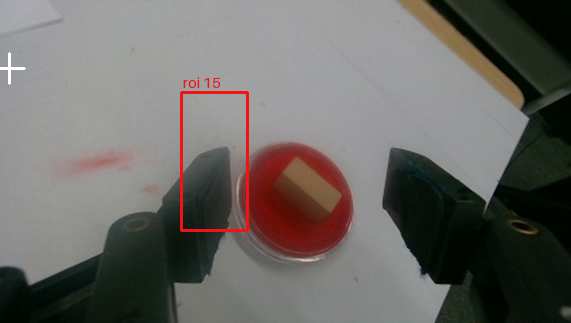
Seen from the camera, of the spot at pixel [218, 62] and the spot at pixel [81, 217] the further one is the spot at pixel [218, 62].
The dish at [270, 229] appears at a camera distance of 171 millimetres.
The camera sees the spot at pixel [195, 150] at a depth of 194 millimetres.
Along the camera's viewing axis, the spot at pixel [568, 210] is 975 millimetres out.
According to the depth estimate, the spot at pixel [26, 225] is 146 millimetres from the camera.
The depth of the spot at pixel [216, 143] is 201 millimetres.
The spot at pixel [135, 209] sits 166 millimetres from the camera.
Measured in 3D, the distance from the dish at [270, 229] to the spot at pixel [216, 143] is 71 millimetres.
